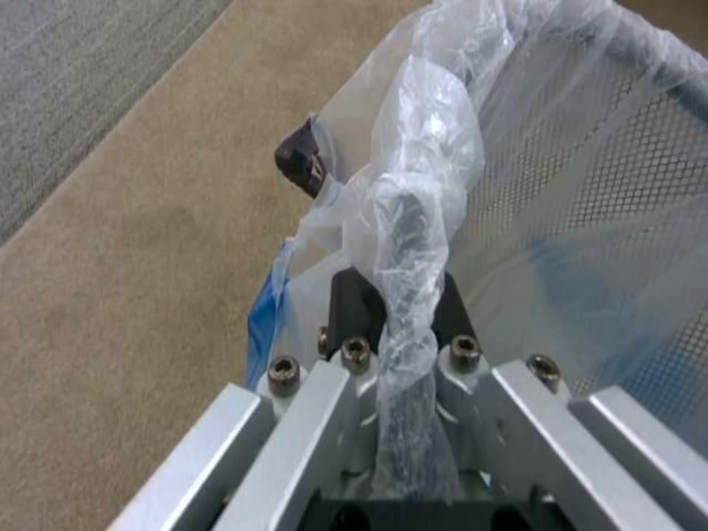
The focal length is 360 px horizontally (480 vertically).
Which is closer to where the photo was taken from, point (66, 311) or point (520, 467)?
Point (520, 467) is in front.
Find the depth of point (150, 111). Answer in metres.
About 0.593m.
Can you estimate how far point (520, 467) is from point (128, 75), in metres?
Straight line: 0.767m.
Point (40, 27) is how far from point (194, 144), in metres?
About 0.394m, straight-line.
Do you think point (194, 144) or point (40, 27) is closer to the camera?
Point (194, 144) is closer to the camera.
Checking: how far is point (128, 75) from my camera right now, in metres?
Approximately 0.634m.
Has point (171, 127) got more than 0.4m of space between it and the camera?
Yes
